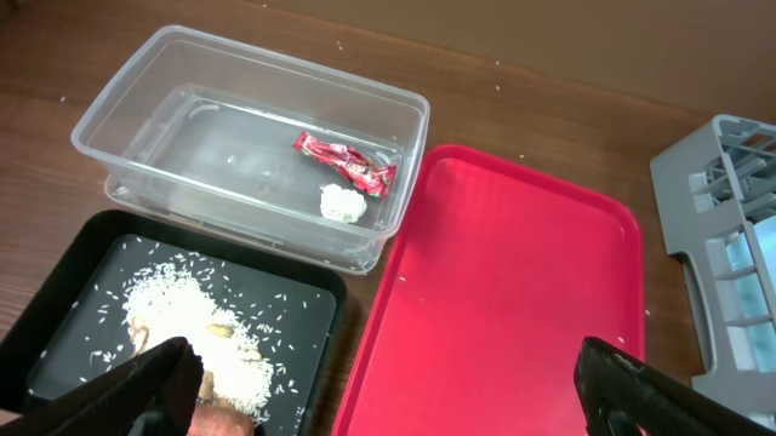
I'm aiming for the black tray located at x=73, y=316: left or right from here?
I'm going with left.

how far ahead along the gripper direction is the black tray located at x=73, y=316
Report lengths in meters.
The black tray located at x=73, y=316 is 0.225 m ahead.

